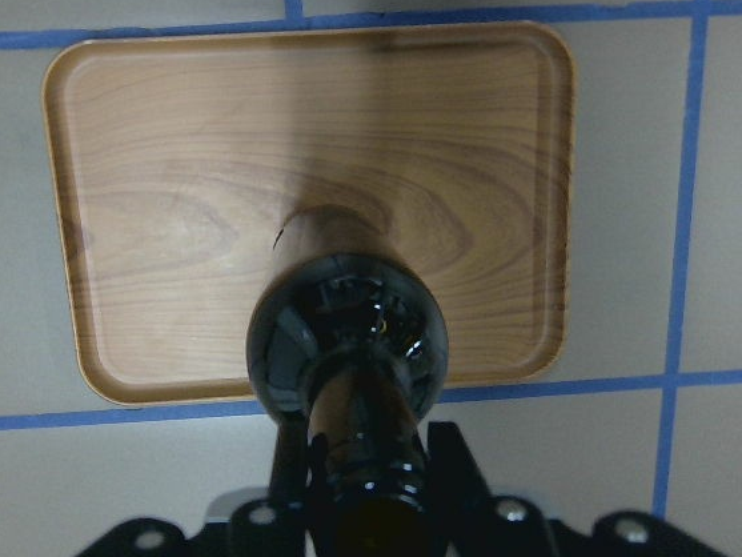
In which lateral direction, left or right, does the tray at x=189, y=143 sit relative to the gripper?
left
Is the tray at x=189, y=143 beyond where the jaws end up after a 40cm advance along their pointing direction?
nope
